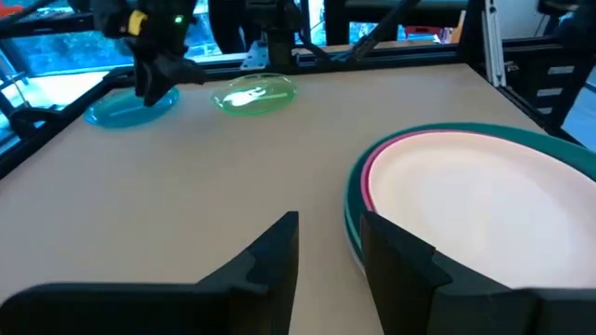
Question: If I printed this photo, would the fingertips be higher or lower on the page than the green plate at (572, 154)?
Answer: lower

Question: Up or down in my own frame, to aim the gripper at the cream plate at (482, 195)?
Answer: down

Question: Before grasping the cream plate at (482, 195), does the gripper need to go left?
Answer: no

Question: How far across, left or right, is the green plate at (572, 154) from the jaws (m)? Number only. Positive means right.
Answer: 0.251

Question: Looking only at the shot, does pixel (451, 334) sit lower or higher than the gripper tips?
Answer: lower

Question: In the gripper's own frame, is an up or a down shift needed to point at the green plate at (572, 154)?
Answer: down

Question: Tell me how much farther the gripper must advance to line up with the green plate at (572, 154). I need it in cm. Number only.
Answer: 18.0

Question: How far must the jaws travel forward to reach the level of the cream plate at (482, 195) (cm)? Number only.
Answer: 15.1

